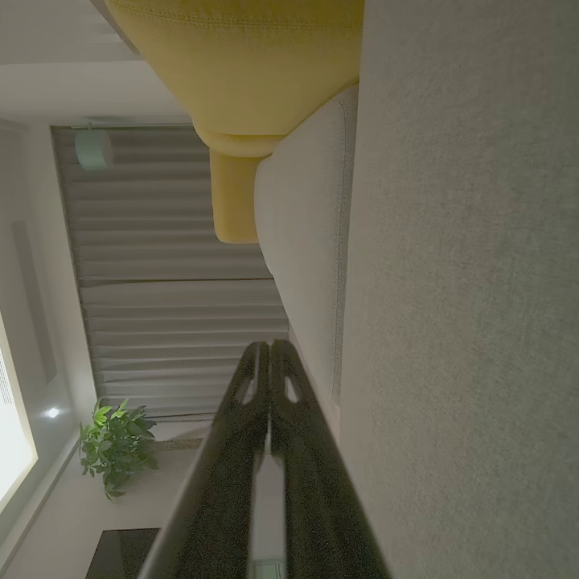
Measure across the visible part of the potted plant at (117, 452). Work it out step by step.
Actual size ≈ 77.7 cm
Edge pixels: (116, 408), (118, 496)
Size in pixels = √((118 - 116)² + (496 - 408)²) = 88 px
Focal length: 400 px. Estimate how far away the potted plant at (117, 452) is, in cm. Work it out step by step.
Distance = focal length × actual size / size in pixels = 400 × 77.7 / 88 = 353.2 cm
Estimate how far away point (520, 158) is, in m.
0.157
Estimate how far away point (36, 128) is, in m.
3.421
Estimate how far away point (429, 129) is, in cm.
22.7
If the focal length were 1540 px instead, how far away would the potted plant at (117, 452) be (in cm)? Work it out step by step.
Distance = focal length × actual size / size in pixels = 1540 × 77.7 / 88 = 1359.8 cm
